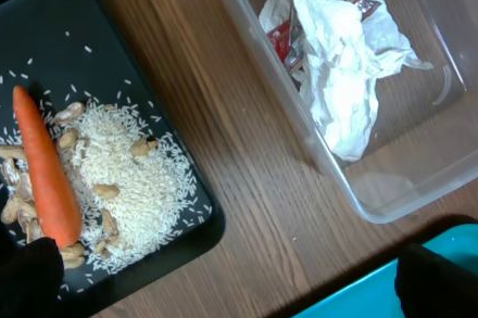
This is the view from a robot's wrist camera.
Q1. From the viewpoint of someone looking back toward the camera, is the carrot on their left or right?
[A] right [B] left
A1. [A] right

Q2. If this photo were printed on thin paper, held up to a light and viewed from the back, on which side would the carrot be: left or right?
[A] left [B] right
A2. [B] right

